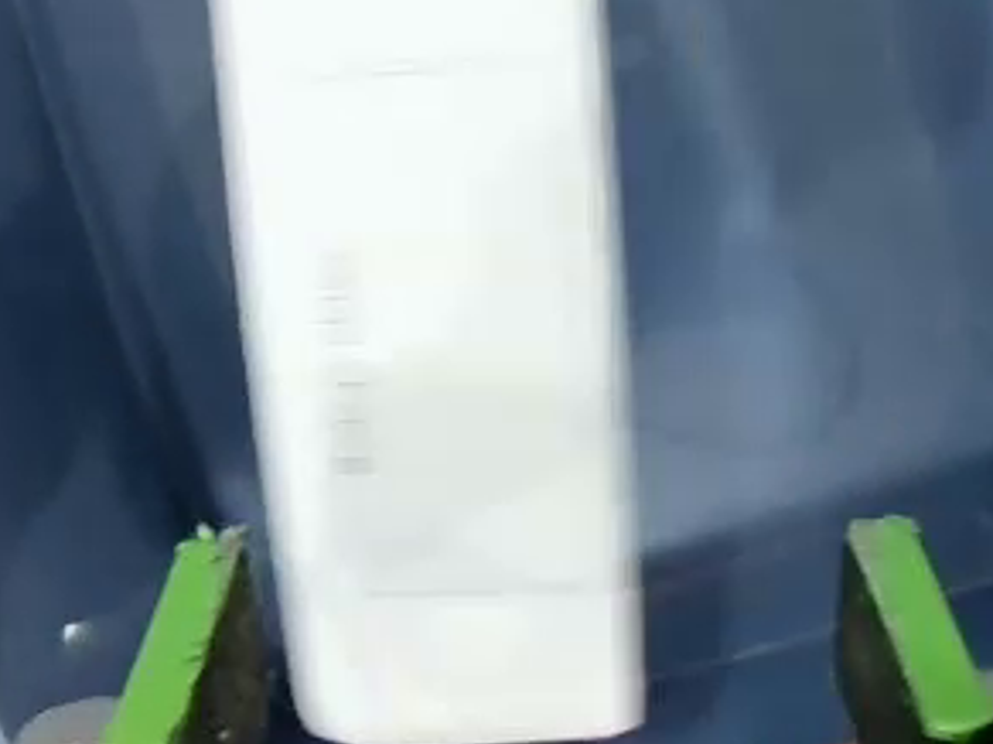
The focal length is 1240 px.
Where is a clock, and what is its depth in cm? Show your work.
Pixel: (428, 284)
Endpoints: (242, 298), (623, 270)
Apparent size = sqrt((623 - 242)^2 + (298 - 270)^2) = 382 px
Physical size: about 5.2 cm
Depth = focal length * physical size / apparent size = 1240 * 5.2 / 382 = 16.9 cm
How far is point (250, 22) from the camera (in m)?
0.158
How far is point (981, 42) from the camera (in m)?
0.230
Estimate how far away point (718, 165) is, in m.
0.236
